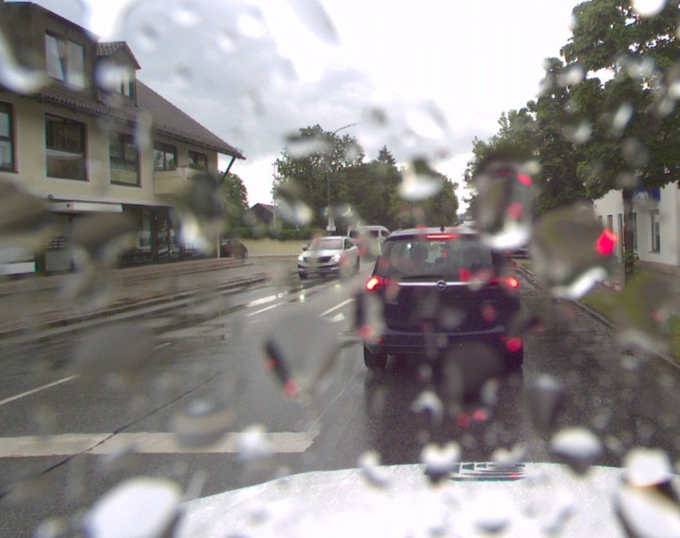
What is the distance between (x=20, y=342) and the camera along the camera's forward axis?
1188 cm

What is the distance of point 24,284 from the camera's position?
67.6ft

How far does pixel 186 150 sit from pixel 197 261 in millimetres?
5539

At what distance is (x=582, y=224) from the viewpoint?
40.4m

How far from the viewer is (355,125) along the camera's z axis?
1925 inches

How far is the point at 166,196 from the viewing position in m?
30.7

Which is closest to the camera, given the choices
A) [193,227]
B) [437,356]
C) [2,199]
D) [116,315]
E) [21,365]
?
[437,356]

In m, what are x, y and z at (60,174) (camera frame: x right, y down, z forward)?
(-10.19, -3.62, 25.95)

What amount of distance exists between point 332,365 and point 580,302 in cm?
752

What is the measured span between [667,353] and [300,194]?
4628cm

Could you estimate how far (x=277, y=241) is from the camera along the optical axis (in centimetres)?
4809

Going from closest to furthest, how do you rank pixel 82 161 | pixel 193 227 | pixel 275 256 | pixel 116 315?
1. pixel 116 315
2. pixel 82 161
3. pixel 193 227
4. pixel 275 256

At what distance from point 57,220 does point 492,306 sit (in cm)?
2057

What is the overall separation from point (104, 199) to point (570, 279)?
18223 millimetres

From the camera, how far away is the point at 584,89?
9.98 metres

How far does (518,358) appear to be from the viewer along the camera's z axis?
240 inches

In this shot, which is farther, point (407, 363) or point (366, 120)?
point (366, 120)

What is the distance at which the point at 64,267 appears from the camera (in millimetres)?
24134

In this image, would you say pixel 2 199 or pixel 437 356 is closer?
pixel 437 356

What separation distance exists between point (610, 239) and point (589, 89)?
74.7 ft

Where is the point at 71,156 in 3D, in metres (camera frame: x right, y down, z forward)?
(-9.79, -4.30, 25.80)

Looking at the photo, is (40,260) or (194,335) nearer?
(194,335)

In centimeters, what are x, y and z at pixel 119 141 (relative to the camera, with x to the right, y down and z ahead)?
(-871, -528, 2768)
